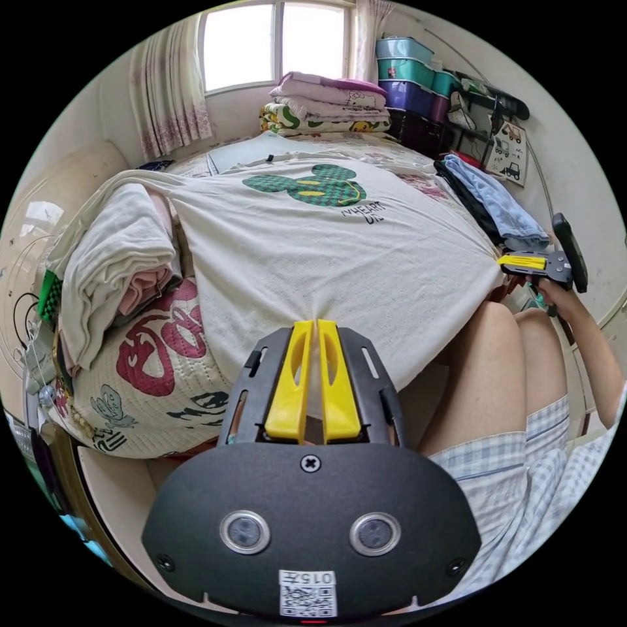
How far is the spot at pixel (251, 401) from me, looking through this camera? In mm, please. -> ~70mm.
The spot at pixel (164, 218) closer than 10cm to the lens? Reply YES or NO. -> NO.
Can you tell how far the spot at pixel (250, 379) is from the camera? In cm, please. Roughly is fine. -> ~8cm.
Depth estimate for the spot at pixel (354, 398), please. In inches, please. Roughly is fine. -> ~3in.
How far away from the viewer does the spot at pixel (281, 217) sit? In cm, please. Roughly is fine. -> ~32cm.
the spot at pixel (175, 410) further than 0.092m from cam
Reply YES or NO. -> YES.
